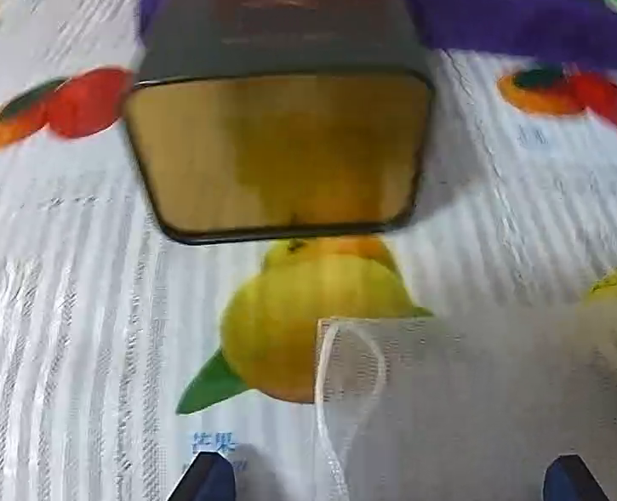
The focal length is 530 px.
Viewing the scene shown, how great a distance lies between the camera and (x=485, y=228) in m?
0.169

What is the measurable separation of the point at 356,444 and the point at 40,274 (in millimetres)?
118

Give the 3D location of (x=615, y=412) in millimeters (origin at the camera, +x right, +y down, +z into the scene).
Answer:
(85, 44, 122)

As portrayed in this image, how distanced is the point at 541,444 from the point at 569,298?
0.171ft

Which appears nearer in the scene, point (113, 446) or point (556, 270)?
point (113, 446)

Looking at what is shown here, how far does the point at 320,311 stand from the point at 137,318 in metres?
0.055

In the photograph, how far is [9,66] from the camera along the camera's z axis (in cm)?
24.8

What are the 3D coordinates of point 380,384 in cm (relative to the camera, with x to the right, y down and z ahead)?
(1.9, 3.5, 13.4)

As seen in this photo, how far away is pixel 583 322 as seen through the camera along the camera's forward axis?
5.48 inches

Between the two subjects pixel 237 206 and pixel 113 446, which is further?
pixel 237 206

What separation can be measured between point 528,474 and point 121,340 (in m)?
0.119

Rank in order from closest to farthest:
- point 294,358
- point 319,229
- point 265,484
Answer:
point 265,484, point 294,358, point 319,229

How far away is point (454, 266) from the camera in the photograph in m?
0.159

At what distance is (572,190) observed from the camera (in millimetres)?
181

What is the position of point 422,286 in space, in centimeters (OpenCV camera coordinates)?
(3.4, 1.1, 15.4)

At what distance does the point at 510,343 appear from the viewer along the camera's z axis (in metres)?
0.140

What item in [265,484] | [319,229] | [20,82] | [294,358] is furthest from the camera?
[20,82]

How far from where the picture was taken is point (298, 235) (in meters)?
0.166

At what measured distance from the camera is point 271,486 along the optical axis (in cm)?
11.8

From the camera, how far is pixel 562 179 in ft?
0.606

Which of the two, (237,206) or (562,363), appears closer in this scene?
(562,363)

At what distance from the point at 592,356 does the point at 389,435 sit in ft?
0.212

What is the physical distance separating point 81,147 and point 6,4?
0.220 metres
